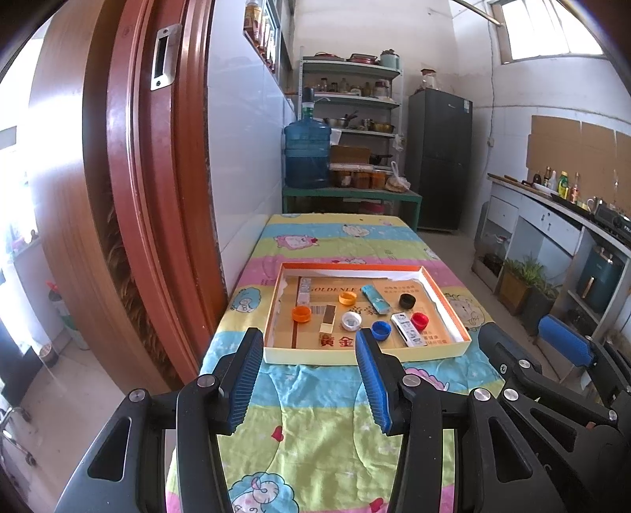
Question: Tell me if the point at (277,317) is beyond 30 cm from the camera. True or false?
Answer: True.

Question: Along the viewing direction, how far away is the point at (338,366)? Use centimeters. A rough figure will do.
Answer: 31 cm.

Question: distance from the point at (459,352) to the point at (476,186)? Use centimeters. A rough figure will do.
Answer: 248 cm.

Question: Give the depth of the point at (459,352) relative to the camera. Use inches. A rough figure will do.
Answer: 12 in.

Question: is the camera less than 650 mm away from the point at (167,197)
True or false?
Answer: True.

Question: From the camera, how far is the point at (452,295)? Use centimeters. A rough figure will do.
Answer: 45 cm.

